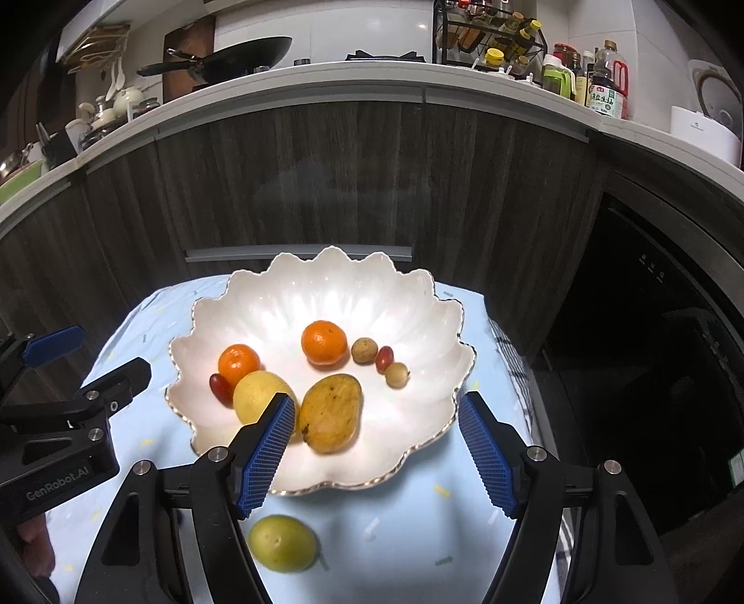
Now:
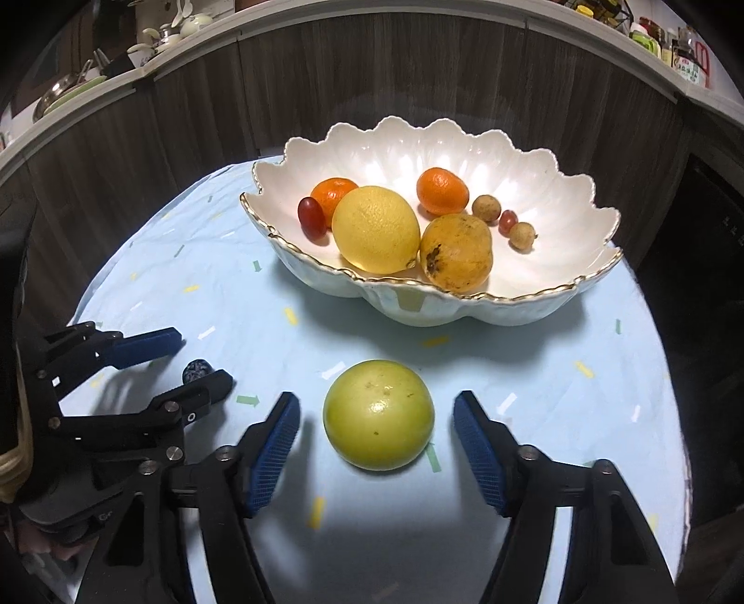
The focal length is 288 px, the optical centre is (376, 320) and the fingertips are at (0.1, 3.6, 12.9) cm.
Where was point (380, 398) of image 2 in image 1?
[274, 543]
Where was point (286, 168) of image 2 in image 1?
[196, 335]
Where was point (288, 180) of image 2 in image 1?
[199, 343]
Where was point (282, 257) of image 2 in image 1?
[195, 440]
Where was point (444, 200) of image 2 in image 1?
[323, 355]
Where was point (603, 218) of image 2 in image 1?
[464, 356]
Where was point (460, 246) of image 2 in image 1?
[323, 424]
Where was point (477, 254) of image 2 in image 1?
[336, 429]
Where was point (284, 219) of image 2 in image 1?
[199, 391]
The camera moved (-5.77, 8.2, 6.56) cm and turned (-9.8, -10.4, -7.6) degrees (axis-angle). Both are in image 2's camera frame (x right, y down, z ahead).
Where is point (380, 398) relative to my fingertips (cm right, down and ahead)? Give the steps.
In image 1: (274, 543)
Lens distortion: too large to triangulate
Estimated depth ~ 10.2 cm
Right of the camera = (x - centre x) * depth / focal length = (380 - 376) * 10.2 / 288 = 0.1 cm
Down from the camera = (y - centre y) * depth / focal length = (398 - 320) * 10.2 / 288 = 2.8 cm
Offset = (right, down, depth) - fingertips = (0.1, 2.8, 10.2) - (0.1, 3.6, 12.9) = (0.0, -0.8, -2.7) cm
Would closing now pinch that exact spot? maybe
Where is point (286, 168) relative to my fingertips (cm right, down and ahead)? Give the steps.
In image 1: (196, 335)
Lens distortion: too large to triangulate
Estimated depth ~ 21.9 cm
Right of the camera ~ -7.9 cm
Down from the camera ~ -13.4 cm
Offset = (right, down, depth) - fingertips = (-7.9, -13.4, 21.9) - (0.1, 3.6, 12.9) = (-8.0, -17.0, 9.0) cm
Would closing now pinch that exact spot? no
